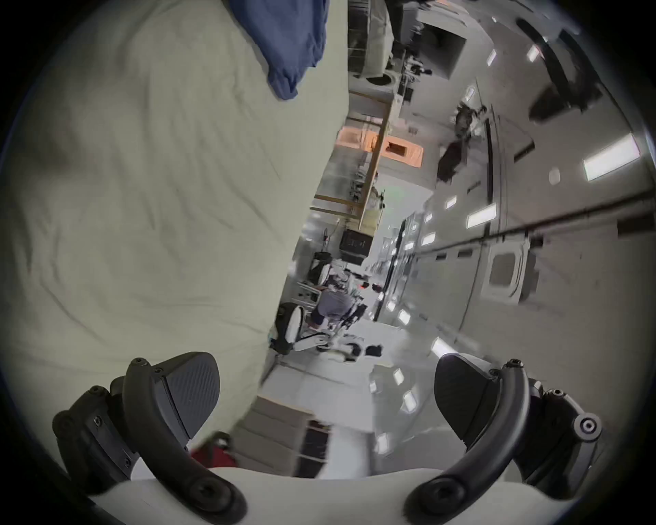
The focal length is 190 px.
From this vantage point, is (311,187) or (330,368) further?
(330,368)

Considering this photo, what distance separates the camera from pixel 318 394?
8.331 ft

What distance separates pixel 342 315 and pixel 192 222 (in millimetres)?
2817

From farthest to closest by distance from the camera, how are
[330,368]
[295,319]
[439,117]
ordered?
1. [439,117]
2. [330,368]
3. [295,319]

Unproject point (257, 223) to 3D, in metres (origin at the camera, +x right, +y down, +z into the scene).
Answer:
(-0.218, -0.122, 0.563)

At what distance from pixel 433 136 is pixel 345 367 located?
8.40 m

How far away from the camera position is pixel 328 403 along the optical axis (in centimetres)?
237.2

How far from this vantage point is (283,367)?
3030mm

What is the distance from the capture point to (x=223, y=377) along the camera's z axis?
53.2 centimetres

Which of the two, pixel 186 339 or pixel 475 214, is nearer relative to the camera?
pixel 186 339

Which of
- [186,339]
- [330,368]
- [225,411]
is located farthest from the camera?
[330,368]

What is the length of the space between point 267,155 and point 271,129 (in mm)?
74

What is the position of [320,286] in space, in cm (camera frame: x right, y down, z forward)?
(-14.5, 45.3, 362.9)

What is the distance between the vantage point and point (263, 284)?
2.459ft

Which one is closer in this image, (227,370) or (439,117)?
(227,370)

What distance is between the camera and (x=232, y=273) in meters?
0.50

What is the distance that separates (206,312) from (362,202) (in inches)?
66.35

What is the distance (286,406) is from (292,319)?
142.7 centimetres

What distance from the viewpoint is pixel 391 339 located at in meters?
5.60

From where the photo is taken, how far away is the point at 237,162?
0.37m

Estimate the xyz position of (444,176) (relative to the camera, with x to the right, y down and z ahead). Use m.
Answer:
(4.296, -3.190, 5.850)

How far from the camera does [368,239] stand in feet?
26.40

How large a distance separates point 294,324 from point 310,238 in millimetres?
1519
